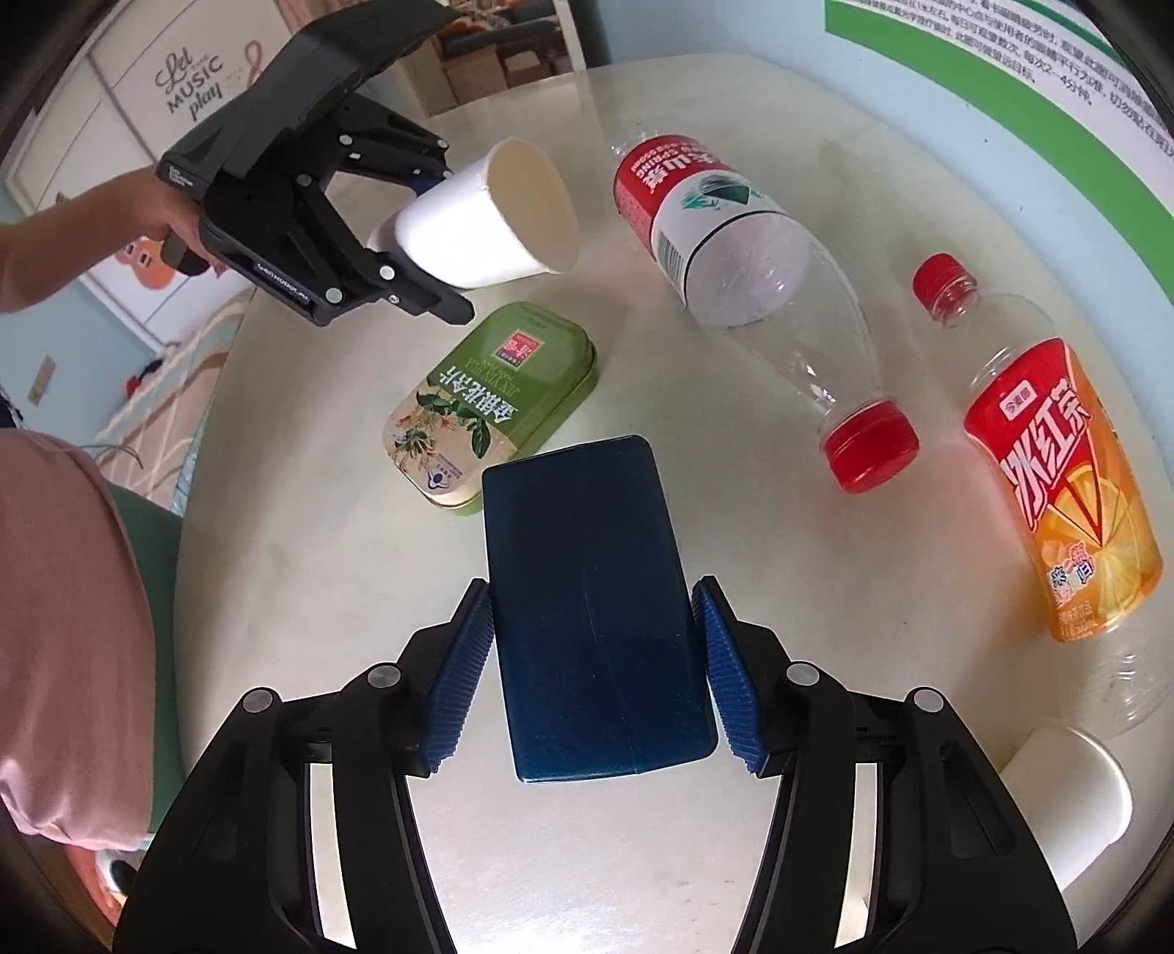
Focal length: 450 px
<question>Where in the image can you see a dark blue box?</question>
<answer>(595, 624)</answer>
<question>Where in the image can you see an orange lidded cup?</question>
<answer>Not found</answer>
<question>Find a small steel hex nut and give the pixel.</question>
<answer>Not in the image</answer>
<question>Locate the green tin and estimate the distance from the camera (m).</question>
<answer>(492, 408), 0.169 m</answer>
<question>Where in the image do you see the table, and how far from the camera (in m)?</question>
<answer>(309, 588), 0.179 m</answer>
